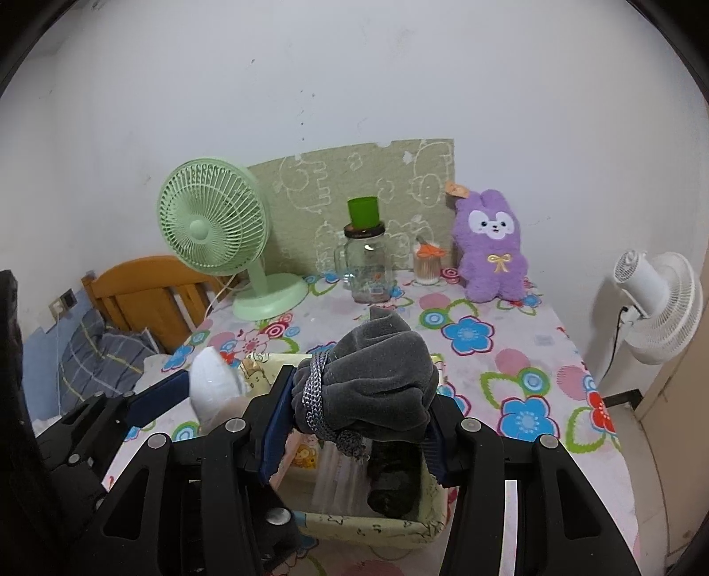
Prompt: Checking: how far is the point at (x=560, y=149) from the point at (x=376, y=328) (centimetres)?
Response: 62.1 cm.

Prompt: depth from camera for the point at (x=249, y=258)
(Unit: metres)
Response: 0.437 m.

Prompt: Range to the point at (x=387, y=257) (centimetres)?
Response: 47.4 cm.

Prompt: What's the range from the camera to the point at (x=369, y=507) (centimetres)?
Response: 18.0 cm.

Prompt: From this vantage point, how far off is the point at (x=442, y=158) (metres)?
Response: 0.467 m.

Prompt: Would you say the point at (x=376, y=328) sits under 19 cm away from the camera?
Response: Yes.

